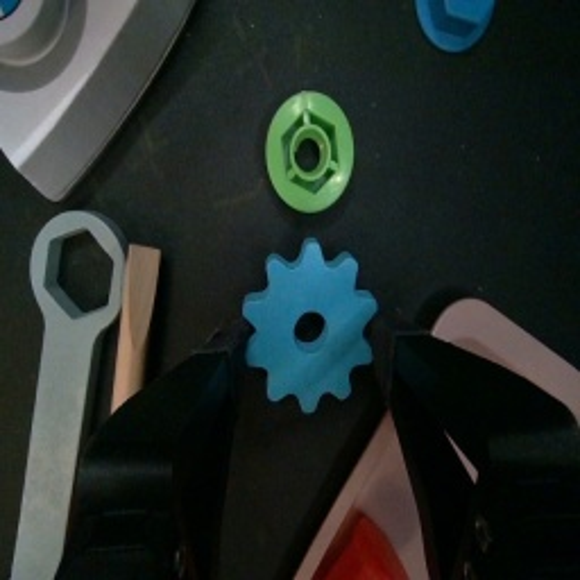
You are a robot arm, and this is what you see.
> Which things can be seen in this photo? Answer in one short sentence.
There is a blue gear, a green ring-like part, a grey wrench, a wooden stick-like piece, a blue part at the top edge, a grey plastic object, a pale pink object with a red part, and black gripper fingers.
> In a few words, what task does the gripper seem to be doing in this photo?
Picking up or placing a toy part
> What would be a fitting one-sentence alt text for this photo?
A black gripper reaches around a toy gear on a dark surface, with other toy parts and tools nearby.
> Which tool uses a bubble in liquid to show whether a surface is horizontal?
A spirit level
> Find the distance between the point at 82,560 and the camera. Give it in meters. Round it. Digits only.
0.06
